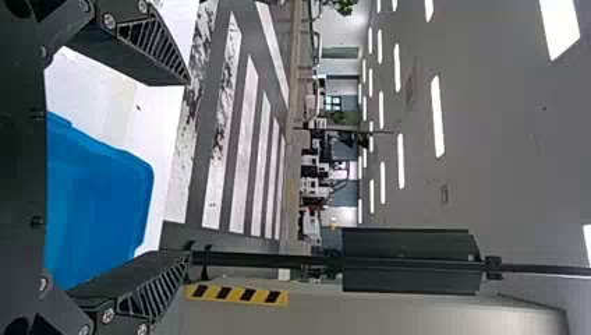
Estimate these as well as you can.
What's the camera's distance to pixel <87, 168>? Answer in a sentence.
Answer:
Pixel <87, 168> sits about 0.41 metres away.
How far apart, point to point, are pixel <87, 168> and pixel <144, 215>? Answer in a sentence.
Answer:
I'd say 0.10 metres.
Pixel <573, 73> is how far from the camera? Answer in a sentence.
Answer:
I'd estimate 2.03 metres.
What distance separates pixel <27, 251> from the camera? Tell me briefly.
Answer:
Estimated at 0.09 metres.
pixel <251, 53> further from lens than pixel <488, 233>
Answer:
Yes.
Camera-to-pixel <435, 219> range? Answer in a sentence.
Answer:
Its depth is about 4.55 metres.
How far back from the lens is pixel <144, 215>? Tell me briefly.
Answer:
Around 0.45 metres.
